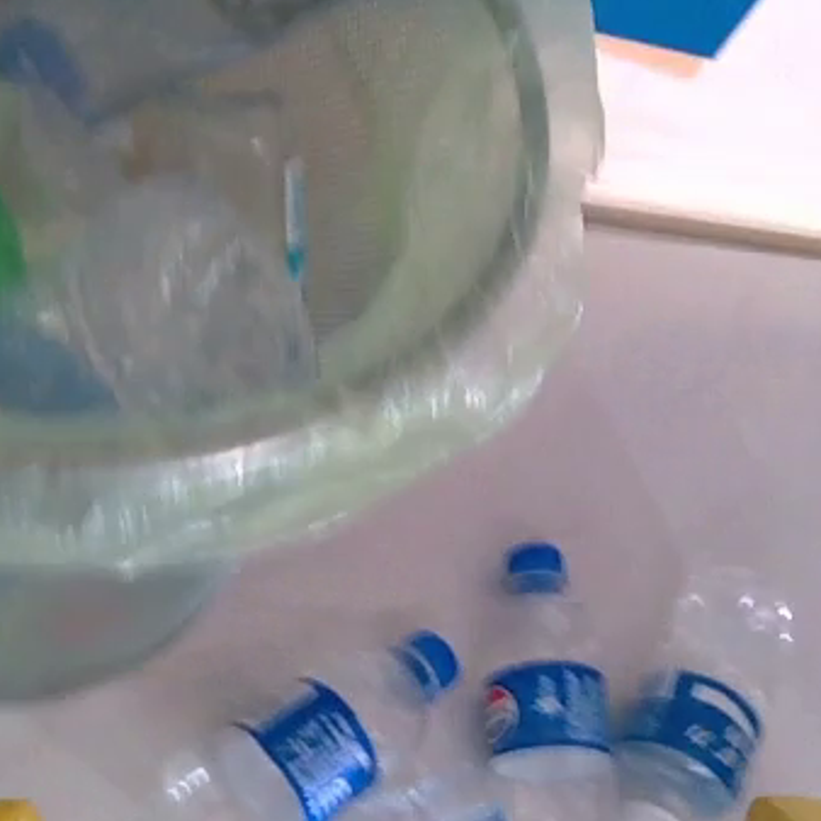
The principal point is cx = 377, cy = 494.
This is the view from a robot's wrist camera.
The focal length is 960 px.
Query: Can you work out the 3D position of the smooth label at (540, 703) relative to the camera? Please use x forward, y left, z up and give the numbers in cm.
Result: [43.6, -7.4, -9.5]
